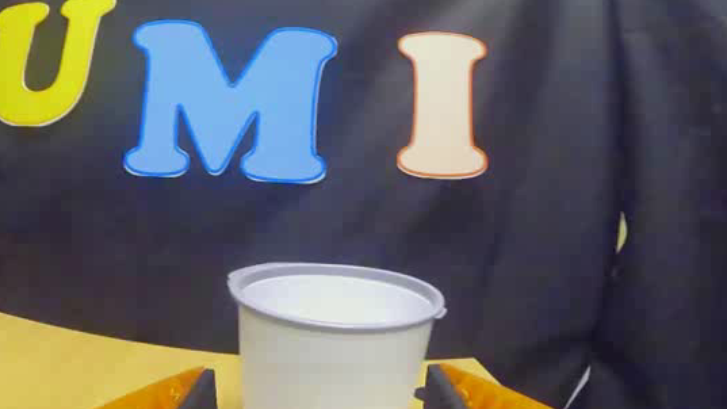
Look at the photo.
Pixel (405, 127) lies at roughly 67.1 cm from the camera.
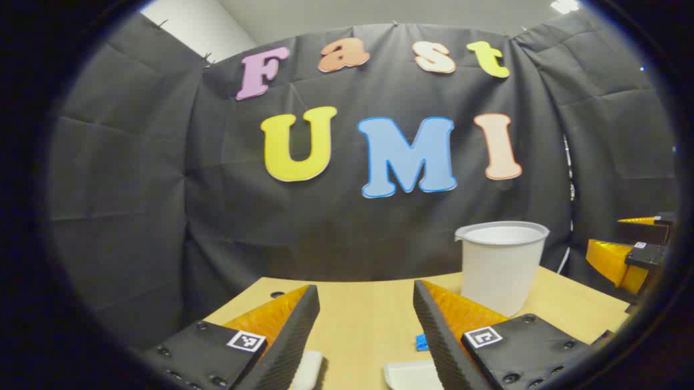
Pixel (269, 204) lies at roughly 80.7 cm from the camera.
